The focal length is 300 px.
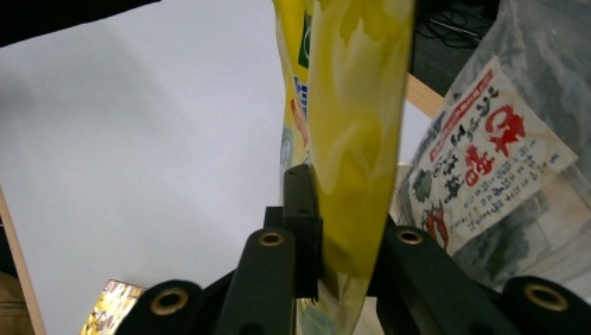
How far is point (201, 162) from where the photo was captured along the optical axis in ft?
1.25

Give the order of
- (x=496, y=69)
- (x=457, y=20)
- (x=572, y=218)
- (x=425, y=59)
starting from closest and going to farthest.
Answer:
(x=572, y=218) < (x=496, y=69) < (x=425, y=59) < (x=457, y=20)

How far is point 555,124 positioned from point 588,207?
0.135 feet

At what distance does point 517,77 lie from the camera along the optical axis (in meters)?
0.17

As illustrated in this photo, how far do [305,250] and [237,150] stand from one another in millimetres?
327

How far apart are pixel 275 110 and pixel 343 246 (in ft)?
1.24

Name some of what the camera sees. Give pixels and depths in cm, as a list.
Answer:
- labelled bag (488, 173): 17.7 cm
- yellow pouch (356, 140): 6.3 cm

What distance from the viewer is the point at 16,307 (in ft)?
1.02

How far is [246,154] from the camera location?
1.288ft

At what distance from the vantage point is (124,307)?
267 millimetres

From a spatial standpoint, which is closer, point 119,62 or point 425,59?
point 119,62

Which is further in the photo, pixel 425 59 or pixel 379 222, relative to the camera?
pixel 425 59

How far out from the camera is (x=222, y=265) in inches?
12.37

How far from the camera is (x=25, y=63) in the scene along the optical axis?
0.47 m

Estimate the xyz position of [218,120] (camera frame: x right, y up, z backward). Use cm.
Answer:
(-10.7, 6.5, -42.2)

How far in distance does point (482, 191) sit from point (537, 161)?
3.5 cm

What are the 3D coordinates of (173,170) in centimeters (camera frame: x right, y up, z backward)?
(-15.0, -0.4, -37.4)

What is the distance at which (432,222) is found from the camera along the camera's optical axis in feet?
0.72
